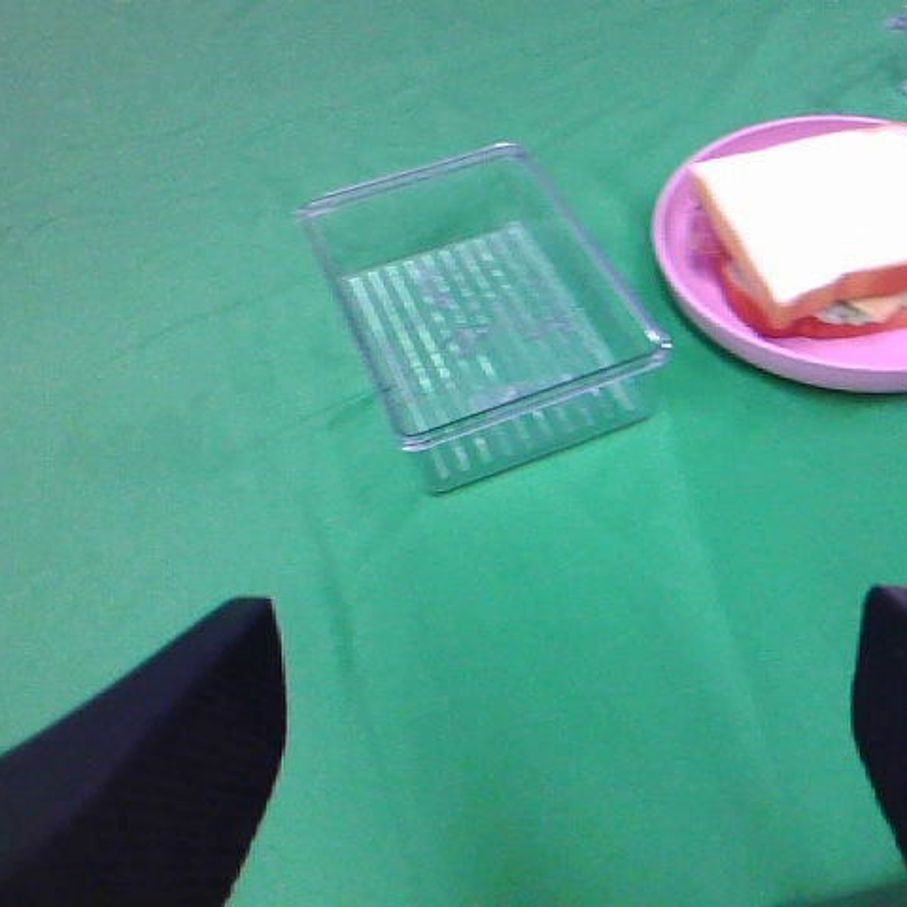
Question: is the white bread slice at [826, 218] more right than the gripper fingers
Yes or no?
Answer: yes

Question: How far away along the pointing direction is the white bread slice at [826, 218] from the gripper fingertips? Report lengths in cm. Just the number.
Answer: 37.6

